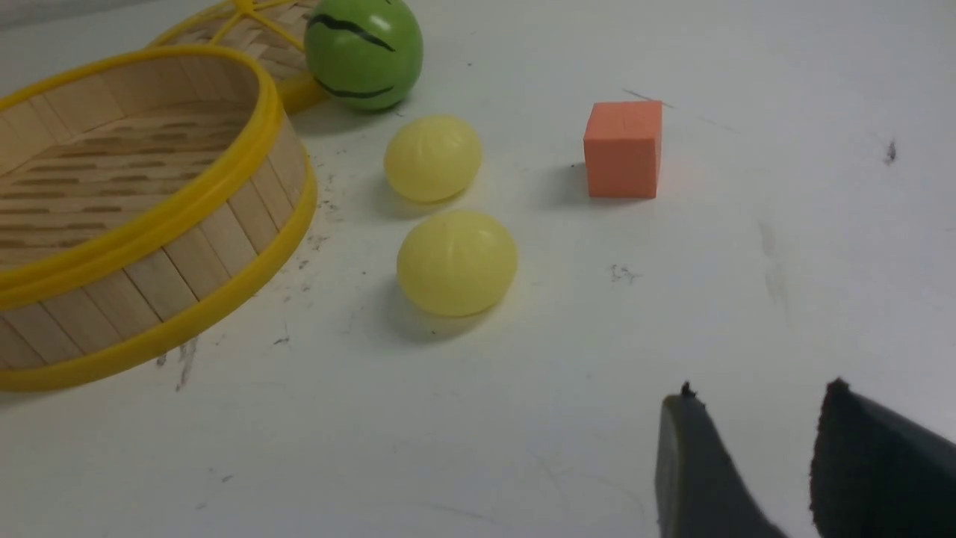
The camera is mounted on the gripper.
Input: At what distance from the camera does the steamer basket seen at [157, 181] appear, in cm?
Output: 38.6 centimetres
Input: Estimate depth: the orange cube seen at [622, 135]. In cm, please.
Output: 31.8 centimetres
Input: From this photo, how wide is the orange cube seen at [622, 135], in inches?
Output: 1.4 inches
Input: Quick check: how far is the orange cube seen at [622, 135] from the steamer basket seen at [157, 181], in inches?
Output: 10.2 inches
